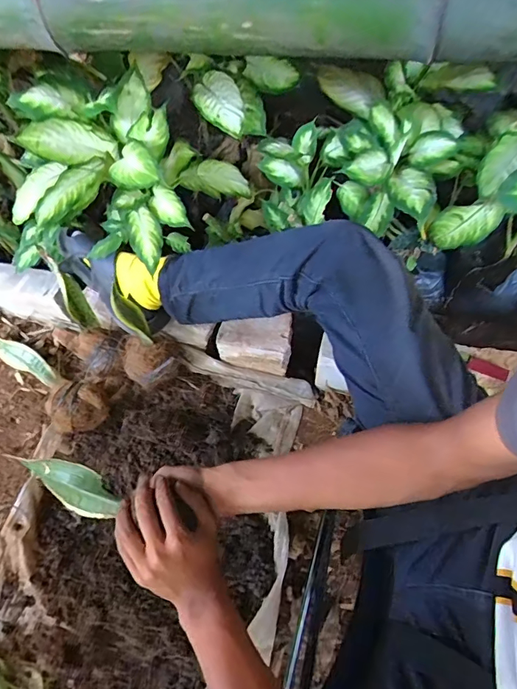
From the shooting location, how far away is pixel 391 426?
487 mm

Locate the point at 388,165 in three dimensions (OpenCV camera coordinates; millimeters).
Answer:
(212, -291, 733)

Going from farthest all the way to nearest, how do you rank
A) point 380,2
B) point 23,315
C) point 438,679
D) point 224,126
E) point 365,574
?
1. point 23,315
2. point 224,126
3. point 365,574
4. point 438,679
5. point 380,2

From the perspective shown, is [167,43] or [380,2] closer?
[380,2]

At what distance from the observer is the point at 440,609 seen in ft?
1.421

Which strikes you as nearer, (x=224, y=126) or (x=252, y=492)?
(x=252, y=492)

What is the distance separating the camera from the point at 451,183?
874 mm

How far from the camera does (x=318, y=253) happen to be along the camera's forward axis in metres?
0.597

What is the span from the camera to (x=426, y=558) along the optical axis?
19.45 inches

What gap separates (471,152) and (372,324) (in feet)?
1.374

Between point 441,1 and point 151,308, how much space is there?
660 millimetres

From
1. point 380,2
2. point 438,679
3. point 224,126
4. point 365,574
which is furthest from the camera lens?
point 224,126

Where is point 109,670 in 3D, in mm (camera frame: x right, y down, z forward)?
(-224, 490, 675)

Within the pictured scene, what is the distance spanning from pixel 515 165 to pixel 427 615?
25.66 inches

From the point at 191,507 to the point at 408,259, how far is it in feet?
2.276

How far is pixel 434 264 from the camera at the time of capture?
0.947 meters

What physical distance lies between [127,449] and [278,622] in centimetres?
38.9

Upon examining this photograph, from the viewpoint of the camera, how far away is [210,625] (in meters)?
0.442

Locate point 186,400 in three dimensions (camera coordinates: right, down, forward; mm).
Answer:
(-146, 114, 914)

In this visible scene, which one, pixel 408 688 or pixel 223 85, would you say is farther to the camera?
pixel 223 85

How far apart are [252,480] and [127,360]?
47.0 centimetres

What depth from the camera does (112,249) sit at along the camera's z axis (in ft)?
2.904

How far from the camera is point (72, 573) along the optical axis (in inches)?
29.63
